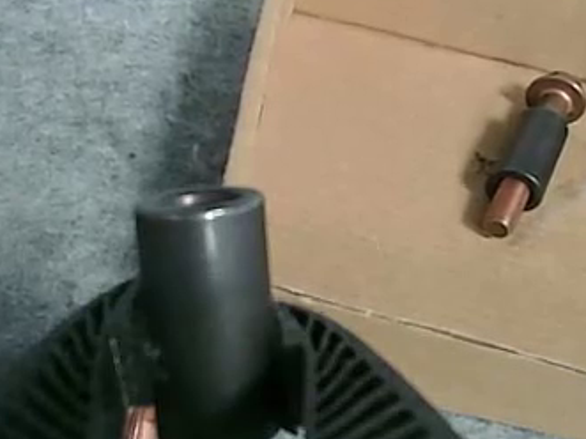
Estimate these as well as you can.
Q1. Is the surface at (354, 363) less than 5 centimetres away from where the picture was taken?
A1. no

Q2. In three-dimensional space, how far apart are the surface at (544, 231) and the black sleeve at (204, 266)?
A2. About 17.8 centimetres, straight-line.

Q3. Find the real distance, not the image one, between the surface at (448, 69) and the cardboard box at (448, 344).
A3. 14.3 centimetres or so.

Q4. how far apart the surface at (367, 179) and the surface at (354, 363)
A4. 15.2 centimetres

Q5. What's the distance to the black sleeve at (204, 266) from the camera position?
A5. Depth: 10.8 centimetres.

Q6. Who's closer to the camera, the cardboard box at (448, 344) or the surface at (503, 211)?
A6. Should be the cardboard box at (448, 344).

